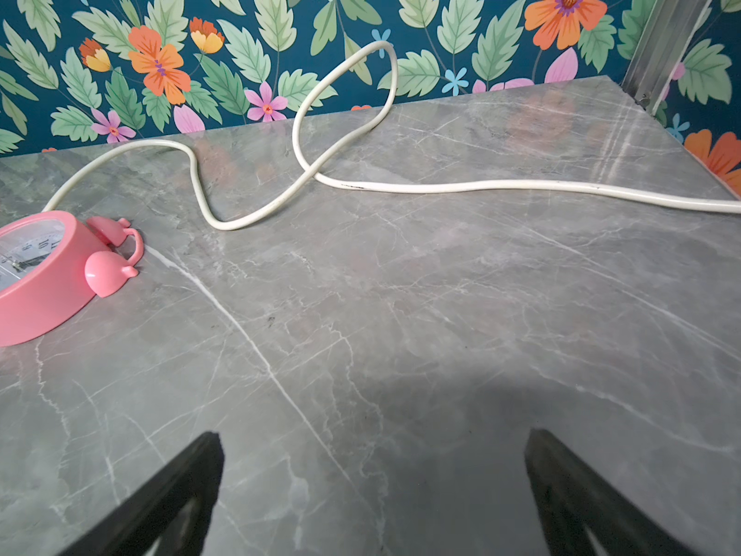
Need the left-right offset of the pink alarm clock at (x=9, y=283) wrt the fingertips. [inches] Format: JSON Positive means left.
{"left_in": 11}
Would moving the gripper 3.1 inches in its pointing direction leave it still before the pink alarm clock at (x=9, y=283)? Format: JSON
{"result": true}
